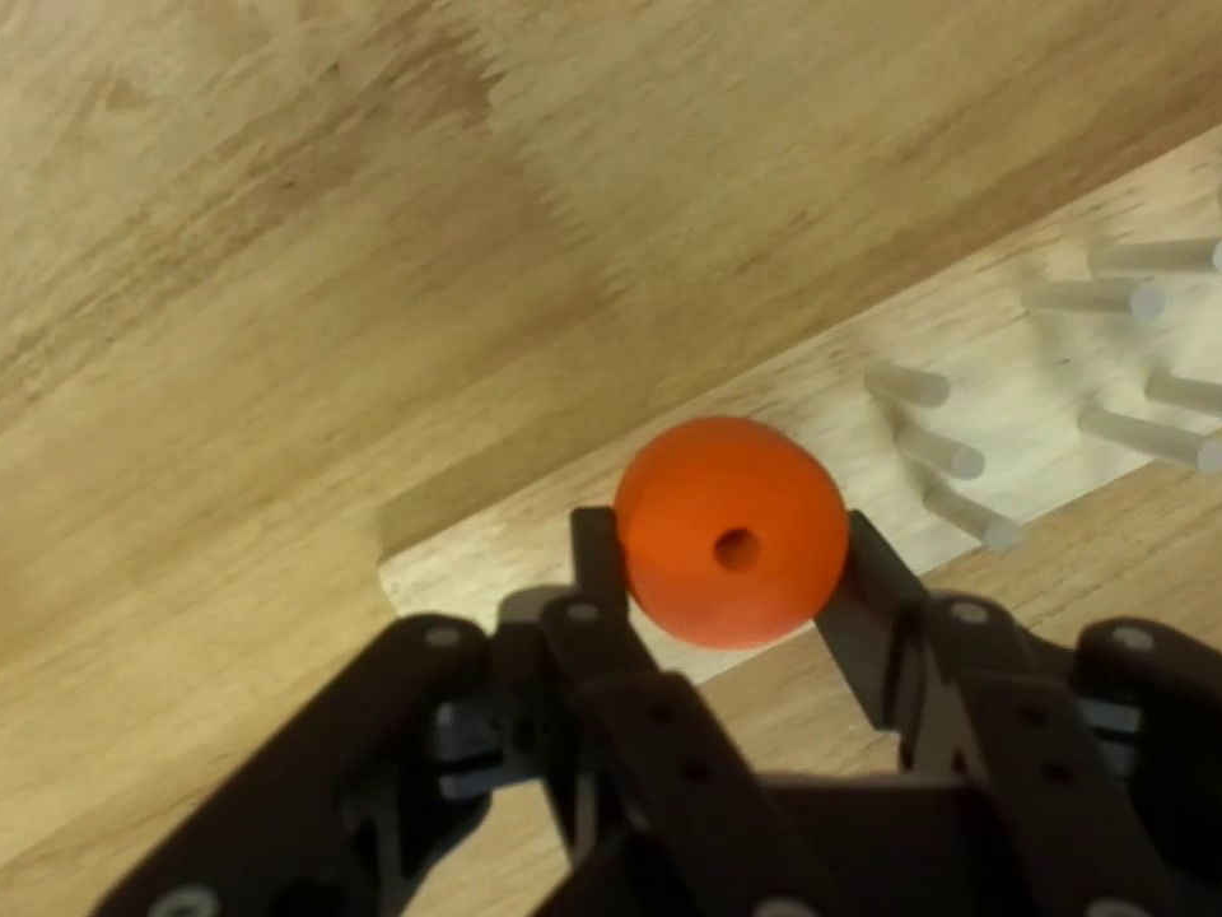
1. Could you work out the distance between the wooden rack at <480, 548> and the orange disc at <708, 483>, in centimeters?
5.9
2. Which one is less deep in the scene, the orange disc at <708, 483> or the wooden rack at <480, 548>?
orange disc
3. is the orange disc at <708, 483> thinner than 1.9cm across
no
